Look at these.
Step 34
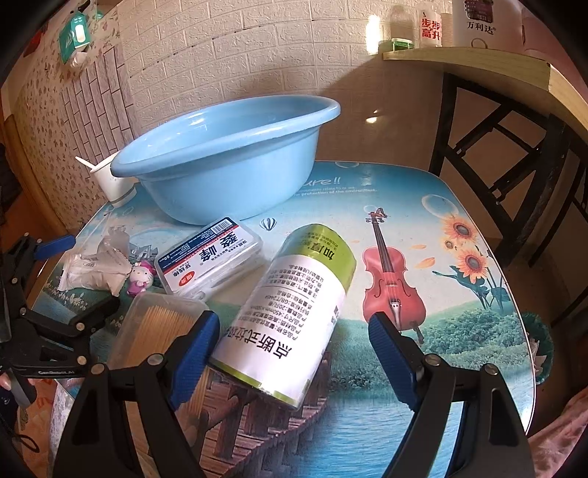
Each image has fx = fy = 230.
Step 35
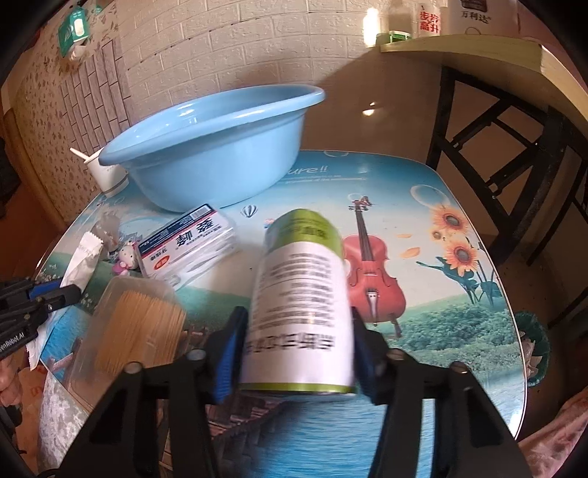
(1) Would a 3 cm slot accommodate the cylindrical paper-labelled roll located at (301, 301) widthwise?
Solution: no
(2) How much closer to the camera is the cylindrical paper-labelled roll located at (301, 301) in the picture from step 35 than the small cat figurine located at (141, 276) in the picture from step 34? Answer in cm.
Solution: 7 cm
